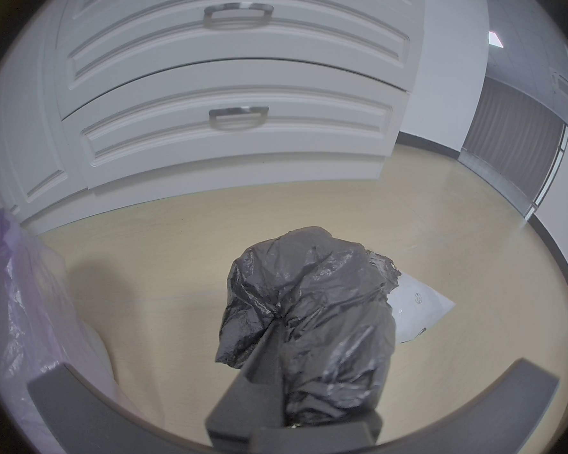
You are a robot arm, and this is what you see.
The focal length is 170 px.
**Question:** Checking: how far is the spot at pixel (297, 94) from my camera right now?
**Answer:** approximately 26.7 cm

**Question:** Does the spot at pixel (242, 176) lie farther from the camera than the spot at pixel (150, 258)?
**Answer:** yes

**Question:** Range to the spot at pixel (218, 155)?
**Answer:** approximately 31.6 cm

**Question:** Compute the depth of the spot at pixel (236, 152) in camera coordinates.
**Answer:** approximately 32.2 cm

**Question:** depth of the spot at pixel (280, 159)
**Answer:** approximately 36.1 cm

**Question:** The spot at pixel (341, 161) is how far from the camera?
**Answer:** approximately 39.6 cm

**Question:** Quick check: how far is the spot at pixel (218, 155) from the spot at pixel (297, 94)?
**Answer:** approximately 19.6 cm

